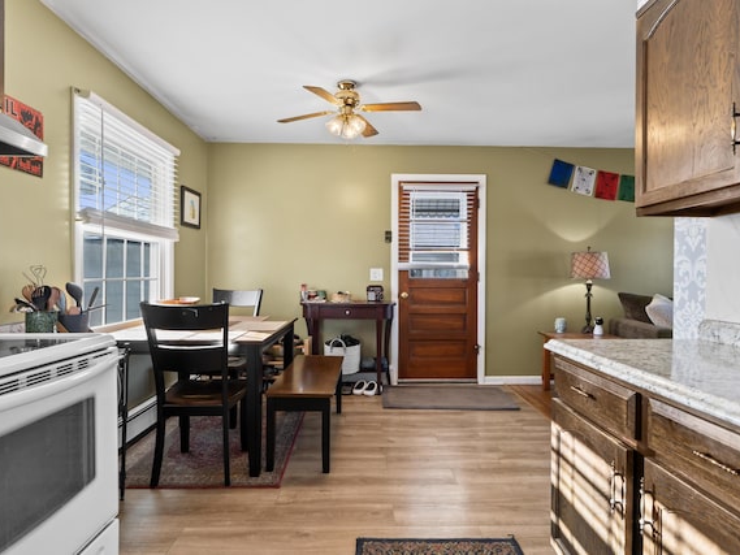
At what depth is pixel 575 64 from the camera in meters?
2.67

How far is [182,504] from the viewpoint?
205 cm

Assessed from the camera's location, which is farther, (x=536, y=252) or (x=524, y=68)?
(x=536, y=252)

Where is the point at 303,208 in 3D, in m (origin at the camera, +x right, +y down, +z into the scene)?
(-0.69, -0.72, 4.29)

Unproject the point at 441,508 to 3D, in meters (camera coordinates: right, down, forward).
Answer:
(0.35, 1.12, 2.00)

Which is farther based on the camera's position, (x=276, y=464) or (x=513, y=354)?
(x=513, y=354)

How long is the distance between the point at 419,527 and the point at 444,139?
3.42 metres

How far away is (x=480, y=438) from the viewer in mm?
2833

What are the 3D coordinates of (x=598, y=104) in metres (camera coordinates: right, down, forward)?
(1.83, -1.39, 3.27)

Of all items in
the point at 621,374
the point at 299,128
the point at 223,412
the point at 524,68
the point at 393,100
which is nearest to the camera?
the point at 621,374

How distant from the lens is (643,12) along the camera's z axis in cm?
146

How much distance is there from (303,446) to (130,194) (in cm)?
211

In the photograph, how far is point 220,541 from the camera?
70.0 inches

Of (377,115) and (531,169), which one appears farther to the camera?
(531,169)

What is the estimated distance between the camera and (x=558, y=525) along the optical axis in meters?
1.52

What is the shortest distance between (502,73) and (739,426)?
2.62 metres

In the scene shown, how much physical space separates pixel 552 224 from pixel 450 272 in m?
1.18

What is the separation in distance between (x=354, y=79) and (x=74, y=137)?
1729 mm

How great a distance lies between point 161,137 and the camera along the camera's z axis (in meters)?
3.33

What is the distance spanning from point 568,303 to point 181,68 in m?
4.03

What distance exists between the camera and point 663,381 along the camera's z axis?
38.1 inches

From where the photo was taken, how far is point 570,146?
4.27 metres

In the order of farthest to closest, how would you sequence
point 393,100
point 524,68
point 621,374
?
point 393,100 → point 524,68 → point 621,374
